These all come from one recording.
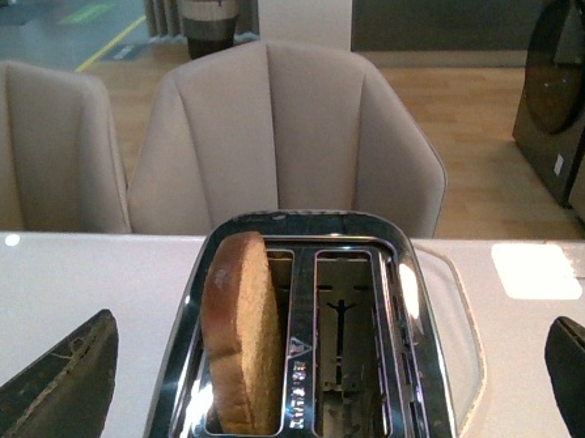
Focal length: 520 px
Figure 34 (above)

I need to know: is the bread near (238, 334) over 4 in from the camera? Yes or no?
Yes.
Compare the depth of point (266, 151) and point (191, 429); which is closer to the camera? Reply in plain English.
Point (191, 429) is closest.
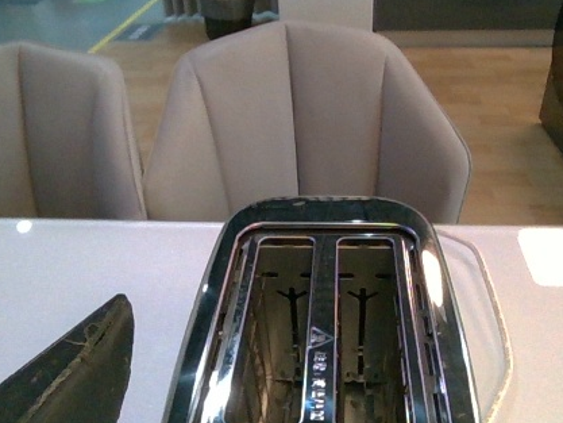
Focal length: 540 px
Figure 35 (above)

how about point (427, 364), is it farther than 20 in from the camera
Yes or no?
No.
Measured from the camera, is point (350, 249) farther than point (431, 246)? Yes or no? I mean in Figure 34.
No.
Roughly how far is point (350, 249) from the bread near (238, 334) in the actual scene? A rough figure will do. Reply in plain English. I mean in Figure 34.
Straight line: 5 in.
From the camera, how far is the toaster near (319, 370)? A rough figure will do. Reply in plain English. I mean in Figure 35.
The camera is 11 in from the toaster near (319, 370).
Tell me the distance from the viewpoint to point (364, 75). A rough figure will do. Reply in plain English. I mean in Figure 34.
Somewhere near 33 in.
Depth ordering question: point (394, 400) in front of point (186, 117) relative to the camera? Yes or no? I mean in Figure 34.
Yes.
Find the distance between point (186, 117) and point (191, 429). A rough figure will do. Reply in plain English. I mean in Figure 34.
I'd say 25 in.
